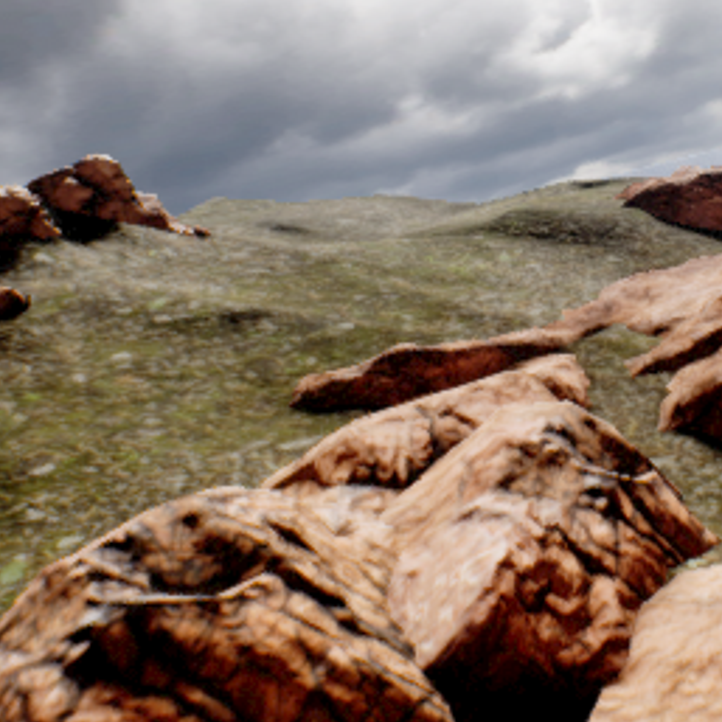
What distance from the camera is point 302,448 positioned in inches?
2055

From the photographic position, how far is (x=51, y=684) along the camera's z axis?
94.9 ft

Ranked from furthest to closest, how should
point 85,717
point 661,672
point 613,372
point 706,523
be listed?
point 613,372 > point 706,523 > point 661,672 > point 85,717

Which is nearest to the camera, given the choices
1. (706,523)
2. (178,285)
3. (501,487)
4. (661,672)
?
(661,672)

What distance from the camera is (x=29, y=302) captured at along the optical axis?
69.7 metres

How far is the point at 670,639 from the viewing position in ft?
103

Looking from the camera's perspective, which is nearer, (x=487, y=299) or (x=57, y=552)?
(x=57, y=552)

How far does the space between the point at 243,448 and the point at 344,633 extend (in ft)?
69.2

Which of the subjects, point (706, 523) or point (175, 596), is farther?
point (706, 523)

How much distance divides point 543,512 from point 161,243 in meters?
56.2

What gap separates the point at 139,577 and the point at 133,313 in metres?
39.7

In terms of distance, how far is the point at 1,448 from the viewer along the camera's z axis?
53181 millimetres

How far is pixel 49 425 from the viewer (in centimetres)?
5518

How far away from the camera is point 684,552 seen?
1467 inches

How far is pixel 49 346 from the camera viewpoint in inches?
2572

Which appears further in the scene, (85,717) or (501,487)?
(501,487)

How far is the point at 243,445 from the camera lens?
172 feet

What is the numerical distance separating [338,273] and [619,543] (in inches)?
1898

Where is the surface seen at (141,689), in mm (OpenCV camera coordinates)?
(-5438, 8454, 29068)

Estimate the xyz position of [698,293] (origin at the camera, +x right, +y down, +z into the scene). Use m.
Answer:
(25.27, -4.77, 64.55)

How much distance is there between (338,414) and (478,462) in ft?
57.3

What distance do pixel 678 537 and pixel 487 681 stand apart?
422 inches

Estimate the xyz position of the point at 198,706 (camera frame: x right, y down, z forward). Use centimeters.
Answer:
(-394, 898, 2897)
